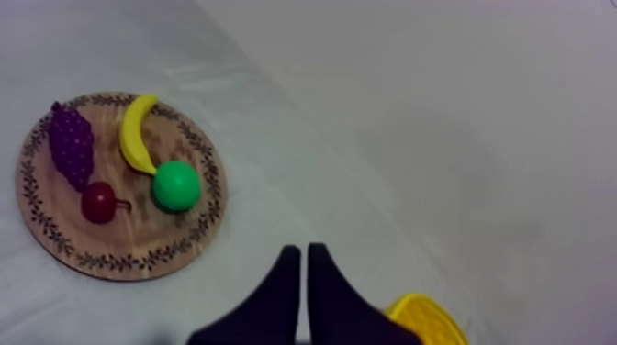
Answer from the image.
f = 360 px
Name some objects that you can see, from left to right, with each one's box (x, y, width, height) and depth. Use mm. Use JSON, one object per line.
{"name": "round wooden plate", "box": [17, 93, 210, 188], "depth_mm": 418}
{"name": "purple toy grapes", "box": [48, 102, 46, 90], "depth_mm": 390}
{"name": "red toy cherry", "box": [81, 182, 50, 42], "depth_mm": 376}
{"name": "yellow toy banana", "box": [119, 95, 38, 80], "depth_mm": 458}
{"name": "green ball", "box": [152, 161, 49, 50], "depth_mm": 438}
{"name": "yellow plastic lemon slice", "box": [385, 294, 83, 51], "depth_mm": 494}

